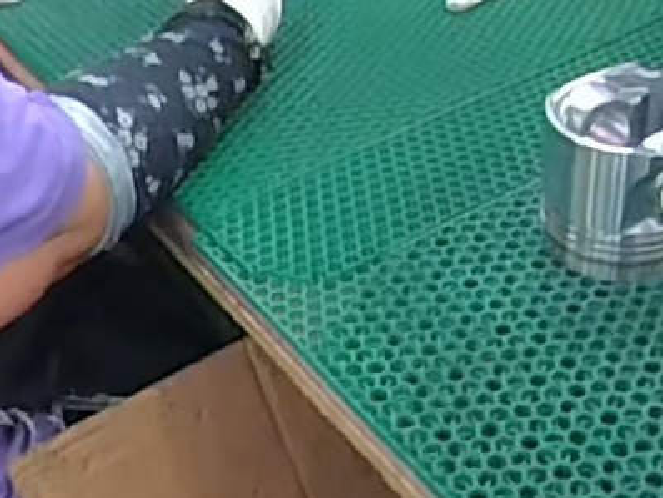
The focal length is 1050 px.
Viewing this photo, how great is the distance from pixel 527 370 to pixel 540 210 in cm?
12.9

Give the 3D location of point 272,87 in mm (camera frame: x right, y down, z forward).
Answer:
(-43, -118, 781)

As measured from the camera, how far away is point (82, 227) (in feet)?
2.031

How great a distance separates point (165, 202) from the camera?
69.0cm

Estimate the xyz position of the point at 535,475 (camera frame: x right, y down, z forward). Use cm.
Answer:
(9.7, 10.8, 48.9)

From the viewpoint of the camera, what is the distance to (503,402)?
1.733ft

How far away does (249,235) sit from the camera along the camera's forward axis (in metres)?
0.655

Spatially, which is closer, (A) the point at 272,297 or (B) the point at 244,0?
(A) the point at 272,297

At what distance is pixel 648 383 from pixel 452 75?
0.323 meters

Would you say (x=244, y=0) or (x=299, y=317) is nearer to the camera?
(x=299, y=317)

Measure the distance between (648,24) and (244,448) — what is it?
463mm

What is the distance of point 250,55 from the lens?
747mm

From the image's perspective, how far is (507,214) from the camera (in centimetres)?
64.4

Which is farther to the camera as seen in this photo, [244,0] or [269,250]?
[244,0]

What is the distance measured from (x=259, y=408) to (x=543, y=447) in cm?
38.3

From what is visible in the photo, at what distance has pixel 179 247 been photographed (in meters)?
0.672

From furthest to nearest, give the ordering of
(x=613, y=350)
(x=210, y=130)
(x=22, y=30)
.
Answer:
(x=22, y=30) → (x=210, y=130) → (x=613, y=350)

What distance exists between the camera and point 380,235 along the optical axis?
641 mm

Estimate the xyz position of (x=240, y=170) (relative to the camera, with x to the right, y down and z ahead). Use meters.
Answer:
(-0.060, -0.052, 0.707)

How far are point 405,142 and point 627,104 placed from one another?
0.160m

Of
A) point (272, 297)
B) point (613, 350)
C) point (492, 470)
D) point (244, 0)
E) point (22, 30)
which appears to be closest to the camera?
point (492, 470)

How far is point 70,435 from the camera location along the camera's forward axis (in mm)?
781

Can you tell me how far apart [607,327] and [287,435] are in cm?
36.6
